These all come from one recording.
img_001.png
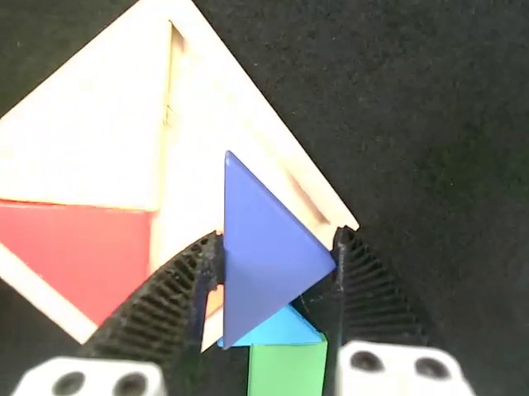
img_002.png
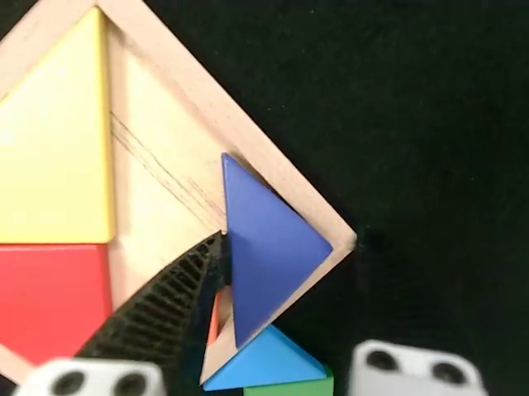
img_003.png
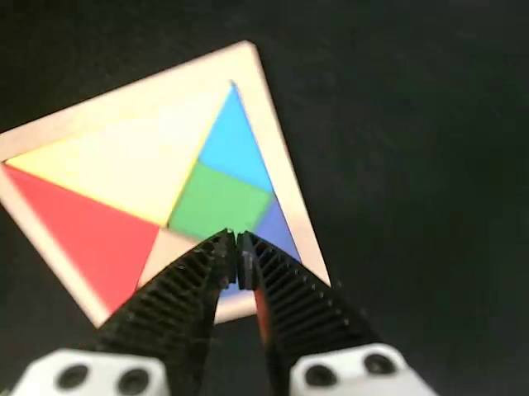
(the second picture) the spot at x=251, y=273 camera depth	12.7 centimetres
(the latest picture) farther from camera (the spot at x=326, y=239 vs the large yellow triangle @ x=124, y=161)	the spot at x=326, y=239
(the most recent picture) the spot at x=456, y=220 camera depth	17.7 centimetres
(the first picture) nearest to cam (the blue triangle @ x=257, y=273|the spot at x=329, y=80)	the blue triangle @ x=257, y=273
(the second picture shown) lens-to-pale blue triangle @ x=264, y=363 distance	14.7 centimetres
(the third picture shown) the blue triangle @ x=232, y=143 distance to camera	15.4 centimetres
